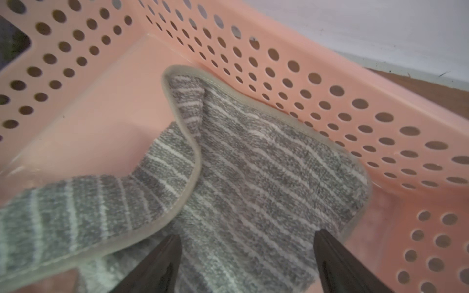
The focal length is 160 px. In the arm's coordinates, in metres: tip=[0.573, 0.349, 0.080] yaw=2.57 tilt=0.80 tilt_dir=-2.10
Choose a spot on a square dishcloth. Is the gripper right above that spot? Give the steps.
Square dishcloth: pixel (266, 165)
Where the gripper would land: (242, 233)
Offset right in the image ~ 0.020 m
Offset up in the image ~ 0.048 m
Image right, in the arm's axes = (cos(yaw), sin(yaw)) = (cos(2.57), sin(2.57)) = (-0.841, 0.541)
Image up, in the arm's axes = (-sin(yaw), cos(yaw)) = (-0.541, -0.841)
Move = offset right * image right + offset up * image up = 0.020 * (-0.841, 0.541) + 0.048 * (-0.541, -0.841) = (-0.043, -0.030) m
Target = tip + move = (0.573, 0.349) + (-0.043, -0.030) = (0.530, 0.319) m
Distance to move = sqrt((-0.043)**2 + (-0.030)**2) = 0.052 m
Lined up (within 0.02 m)? 0.052 >= 0.02, so no
